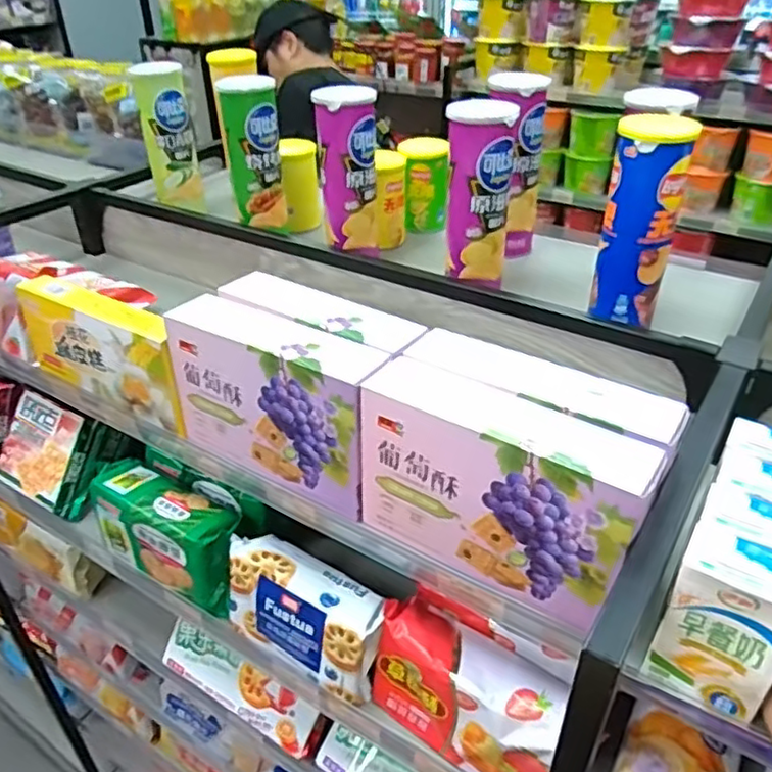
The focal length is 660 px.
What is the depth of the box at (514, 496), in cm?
46.9
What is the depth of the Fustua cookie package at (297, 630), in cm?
60.6
